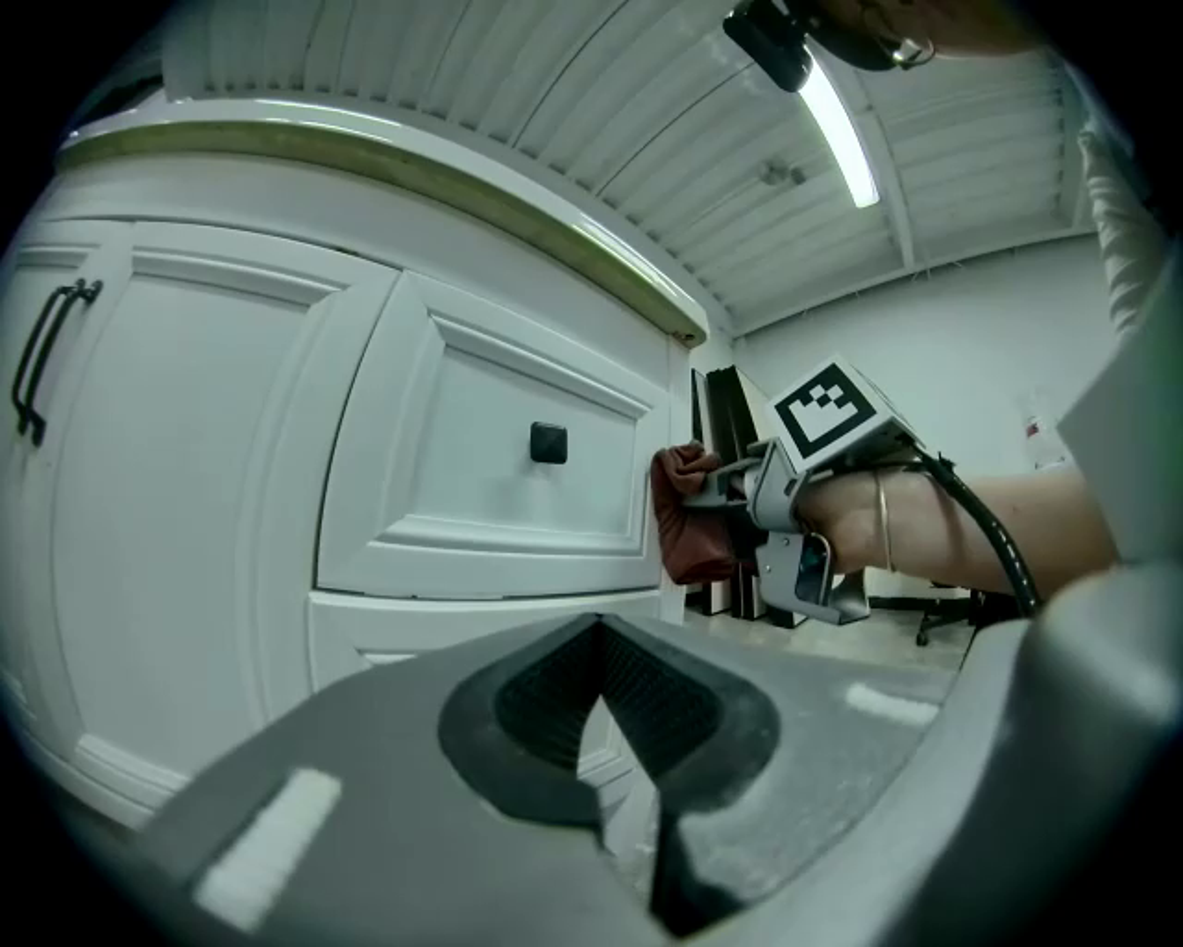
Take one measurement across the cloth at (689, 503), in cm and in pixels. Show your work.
Physical size ≈ 13.4 cm
Edges: (681, 446), (701, 581)
Apparent size = √((701 − 681)² + (581 − 446)²) = 136 px
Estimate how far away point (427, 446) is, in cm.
17.2
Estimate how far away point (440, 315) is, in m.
0.176
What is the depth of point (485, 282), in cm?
20.1
